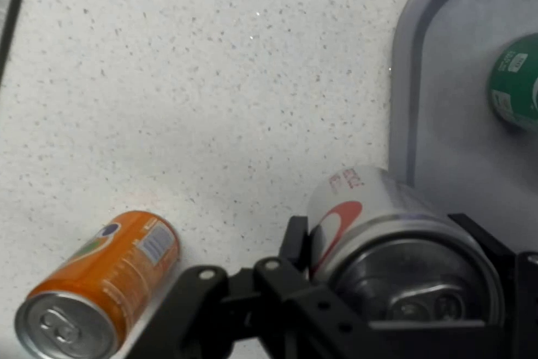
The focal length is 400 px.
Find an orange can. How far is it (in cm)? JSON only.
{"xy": [78, 315], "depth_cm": 20.8}
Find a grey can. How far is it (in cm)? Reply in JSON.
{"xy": [401, 263], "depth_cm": 12.5}
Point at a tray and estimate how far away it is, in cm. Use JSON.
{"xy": [483, 168], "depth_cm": 27.7}
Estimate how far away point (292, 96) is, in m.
0.266
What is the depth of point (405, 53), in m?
0.238
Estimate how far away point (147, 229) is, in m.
0.277
